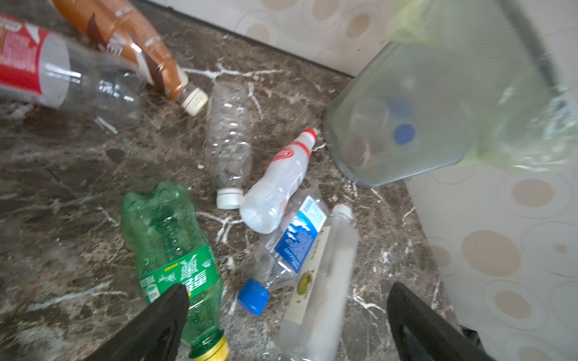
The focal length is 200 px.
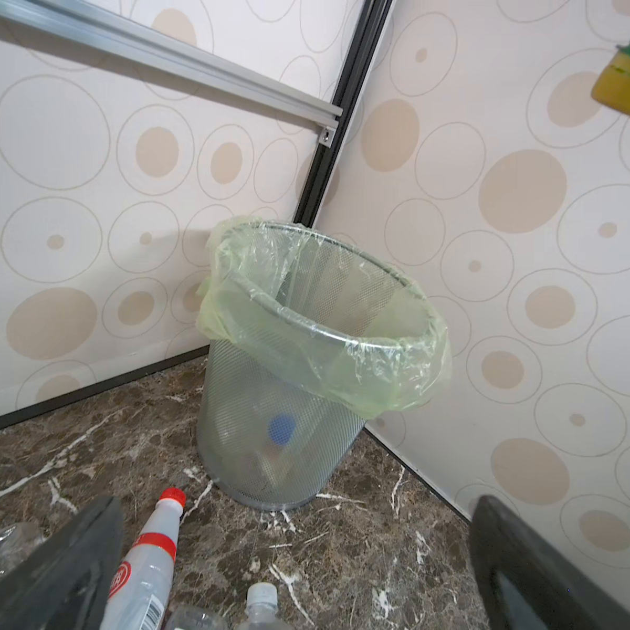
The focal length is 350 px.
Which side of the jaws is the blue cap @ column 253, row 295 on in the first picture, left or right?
left
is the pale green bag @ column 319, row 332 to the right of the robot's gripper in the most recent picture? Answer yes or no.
yes
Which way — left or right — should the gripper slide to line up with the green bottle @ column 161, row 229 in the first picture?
left
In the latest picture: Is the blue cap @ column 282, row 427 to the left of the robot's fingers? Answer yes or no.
yes
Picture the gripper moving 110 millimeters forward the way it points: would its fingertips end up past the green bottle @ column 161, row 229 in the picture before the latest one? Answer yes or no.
yes
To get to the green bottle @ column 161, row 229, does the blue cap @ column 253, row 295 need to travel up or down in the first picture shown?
up
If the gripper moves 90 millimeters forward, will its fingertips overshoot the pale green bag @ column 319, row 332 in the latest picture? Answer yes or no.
no
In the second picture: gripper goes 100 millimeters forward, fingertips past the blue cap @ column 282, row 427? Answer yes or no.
no
